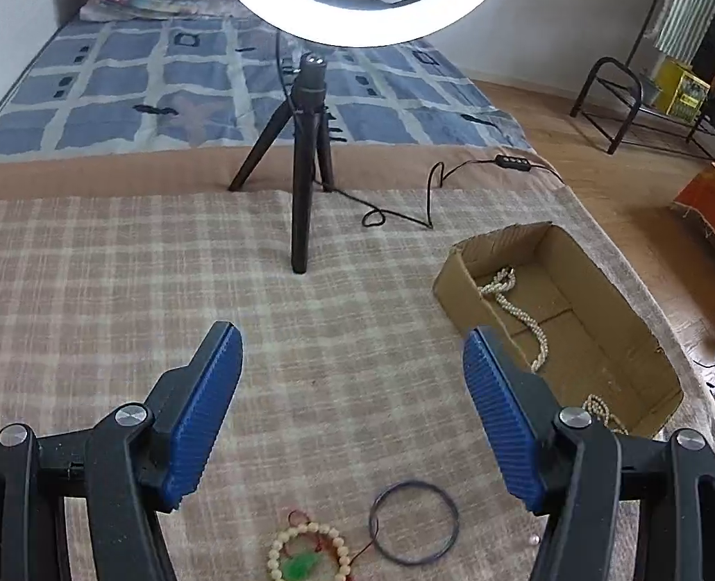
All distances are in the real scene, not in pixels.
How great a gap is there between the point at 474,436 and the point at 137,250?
356 mm

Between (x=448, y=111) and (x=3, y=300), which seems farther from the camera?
(x=448, y=111)

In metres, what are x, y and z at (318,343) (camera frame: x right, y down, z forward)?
(-0.034, 0.047, 0.373)

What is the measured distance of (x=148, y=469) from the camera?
0.227 ft

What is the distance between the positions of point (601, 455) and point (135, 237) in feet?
1.40

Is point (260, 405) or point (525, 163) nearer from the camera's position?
point (260, 405)

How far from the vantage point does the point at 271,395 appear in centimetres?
33.3

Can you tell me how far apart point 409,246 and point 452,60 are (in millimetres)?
1573

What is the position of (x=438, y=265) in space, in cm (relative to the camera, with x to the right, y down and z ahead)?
(9.0, -2.7, 46.9)

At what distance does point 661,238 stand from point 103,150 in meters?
1.69

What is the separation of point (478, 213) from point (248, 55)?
562 millimetres

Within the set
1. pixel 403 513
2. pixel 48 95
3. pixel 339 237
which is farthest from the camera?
pixel 48 95

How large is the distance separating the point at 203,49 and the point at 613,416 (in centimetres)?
90.6

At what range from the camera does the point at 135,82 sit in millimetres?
595

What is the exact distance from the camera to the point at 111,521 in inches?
2.06

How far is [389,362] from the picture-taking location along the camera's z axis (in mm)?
377

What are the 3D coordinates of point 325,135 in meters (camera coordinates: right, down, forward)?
(-0.032, -0.155, 0.410)

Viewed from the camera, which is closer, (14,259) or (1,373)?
(1,373)

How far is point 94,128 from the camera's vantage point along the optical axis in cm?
49.9

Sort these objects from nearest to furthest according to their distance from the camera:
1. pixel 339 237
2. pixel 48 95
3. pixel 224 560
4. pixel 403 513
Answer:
pixel 224 560, pixel 403 513, pixel 339 237, pixel 48 95

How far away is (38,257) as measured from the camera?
339mm

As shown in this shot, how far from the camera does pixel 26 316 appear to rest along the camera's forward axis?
0.989ft

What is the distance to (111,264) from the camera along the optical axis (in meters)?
0.36
